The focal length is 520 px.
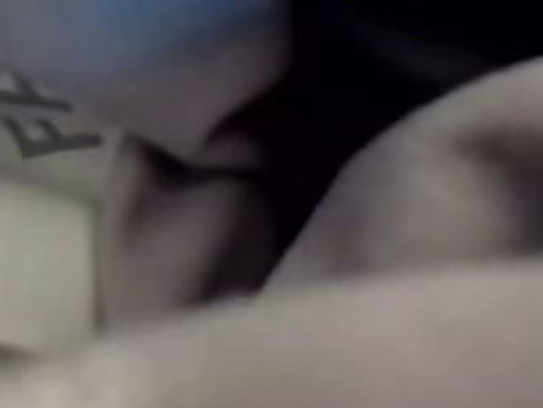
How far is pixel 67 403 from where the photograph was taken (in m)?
0.054

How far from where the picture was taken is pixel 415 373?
42 millimetres

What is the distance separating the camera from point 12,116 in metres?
0.091

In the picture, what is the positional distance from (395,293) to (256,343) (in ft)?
0.120

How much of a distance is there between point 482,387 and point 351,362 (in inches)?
1.50

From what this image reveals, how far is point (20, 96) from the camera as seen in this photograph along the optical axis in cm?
8.8

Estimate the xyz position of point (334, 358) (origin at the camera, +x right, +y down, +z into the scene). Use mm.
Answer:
(9, 22, 75)

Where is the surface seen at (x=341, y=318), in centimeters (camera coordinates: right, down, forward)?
(0.9, 1.5, 7.2)

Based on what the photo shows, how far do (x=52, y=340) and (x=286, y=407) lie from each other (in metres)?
0.048

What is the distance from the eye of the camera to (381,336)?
7.5cm

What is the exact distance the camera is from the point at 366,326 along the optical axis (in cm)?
7.5

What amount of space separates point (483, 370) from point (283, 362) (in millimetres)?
40

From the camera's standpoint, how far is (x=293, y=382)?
7.3cm

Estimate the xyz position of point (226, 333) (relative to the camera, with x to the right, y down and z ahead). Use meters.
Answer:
(-0.007, 0.019, 0.076)

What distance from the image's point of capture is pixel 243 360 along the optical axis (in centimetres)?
7.4

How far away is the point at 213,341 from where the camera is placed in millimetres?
75

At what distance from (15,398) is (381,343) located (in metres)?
0.047
